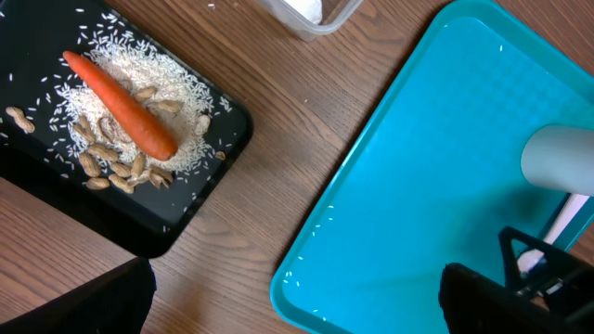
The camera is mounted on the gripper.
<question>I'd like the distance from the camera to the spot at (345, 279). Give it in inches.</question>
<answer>14.4 in</answer>
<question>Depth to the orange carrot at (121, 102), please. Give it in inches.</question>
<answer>10.9 in</answer>
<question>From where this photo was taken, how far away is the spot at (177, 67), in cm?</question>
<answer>29.6 cm</answer>
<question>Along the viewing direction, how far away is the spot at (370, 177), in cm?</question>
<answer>34.0 cm</answer>
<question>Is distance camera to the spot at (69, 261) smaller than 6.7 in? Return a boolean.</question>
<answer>false</answer>
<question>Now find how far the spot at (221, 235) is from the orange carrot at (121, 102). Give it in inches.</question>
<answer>6.7 in</answer>
